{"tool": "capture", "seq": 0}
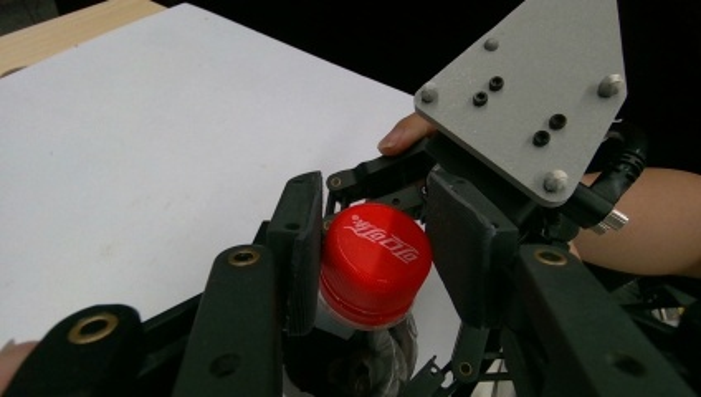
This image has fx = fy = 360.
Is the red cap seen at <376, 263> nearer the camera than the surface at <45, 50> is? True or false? true
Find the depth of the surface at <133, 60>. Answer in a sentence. That's 425 mm.
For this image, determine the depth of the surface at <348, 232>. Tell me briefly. Estimated at 104 mm.
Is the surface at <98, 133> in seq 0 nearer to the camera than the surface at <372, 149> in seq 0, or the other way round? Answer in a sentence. I'd say the surface at <98, 133> in seq 0.
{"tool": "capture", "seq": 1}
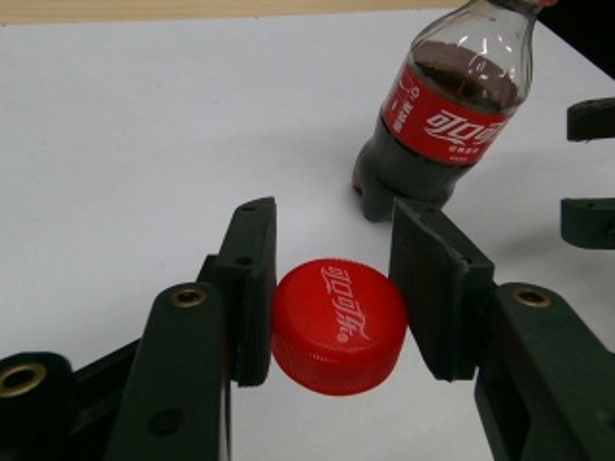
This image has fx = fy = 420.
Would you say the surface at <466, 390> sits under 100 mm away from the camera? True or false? false
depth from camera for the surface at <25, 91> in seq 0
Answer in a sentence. The depth is 353 mm.
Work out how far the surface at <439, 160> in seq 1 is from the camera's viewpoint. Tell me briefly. Somewhere near 216 mm.
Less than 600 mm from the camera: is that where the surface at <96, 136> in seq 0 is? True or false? true
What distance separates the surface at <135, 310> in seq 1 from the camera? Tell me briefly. Estimated at 200 mm.
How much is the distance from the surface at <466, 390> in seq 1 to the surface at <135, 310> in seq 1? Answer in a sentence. My estimate is 172 mm.
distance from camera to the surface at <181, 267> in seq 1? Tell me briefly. Estimated at 219 mm.
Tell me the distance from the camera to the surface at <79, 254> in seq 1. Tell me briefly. About 210 mm.
